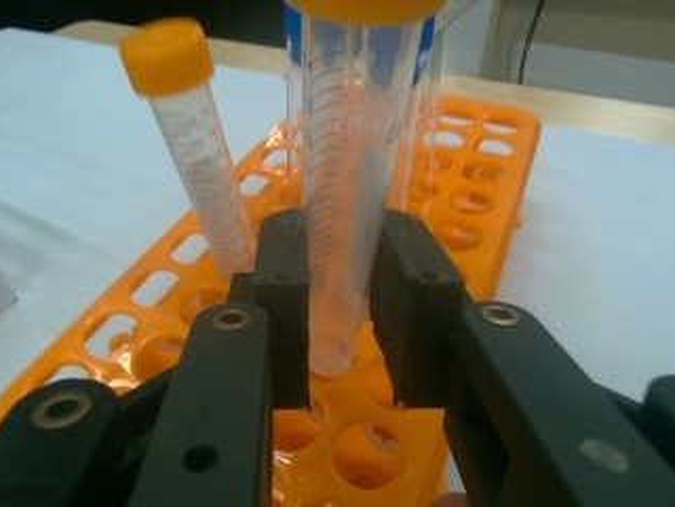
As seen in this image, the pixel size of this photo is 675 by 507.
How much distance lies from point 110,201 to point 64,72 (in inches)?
9.37

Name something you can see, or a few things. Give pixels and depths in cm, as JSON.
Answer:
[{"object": "orange-capped tube", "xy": [340, 178], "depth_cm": 7.4}, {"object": "orange rack", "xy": [479, 159], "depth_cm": 21.2}]

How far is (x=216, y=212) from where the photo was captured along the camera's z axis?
139 mm

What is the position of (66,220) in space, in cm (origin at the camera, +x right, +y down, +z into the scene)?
(-16.3, -2.0, 26.4)

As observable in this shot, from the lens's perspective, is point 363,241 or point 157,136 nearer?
point 363,241

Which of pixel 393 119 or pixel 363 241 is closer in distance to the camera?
pixel 393 119

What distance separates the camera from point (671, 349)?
0.643ft

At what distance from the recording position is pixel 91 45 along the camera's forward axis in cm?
47.9

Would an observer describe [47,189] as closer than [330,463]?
No

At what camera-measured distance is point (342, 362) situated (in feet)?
0.408

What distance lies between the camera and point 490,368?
0.065 m

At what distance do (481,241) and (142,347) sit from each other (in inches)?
4.89

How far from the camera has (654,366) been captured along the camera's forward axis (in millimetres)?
190

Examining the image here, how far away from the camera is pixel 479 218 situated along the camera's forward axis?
182mm

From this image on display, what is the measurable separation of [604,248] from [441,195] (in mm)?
105

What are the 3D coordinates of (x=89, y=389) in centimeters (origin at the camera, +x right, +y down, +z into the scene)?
(-3.4, 1.9, 6.0)

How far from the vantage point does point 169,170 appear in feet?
0.983

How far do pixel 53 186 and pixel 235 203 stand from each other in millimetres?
217
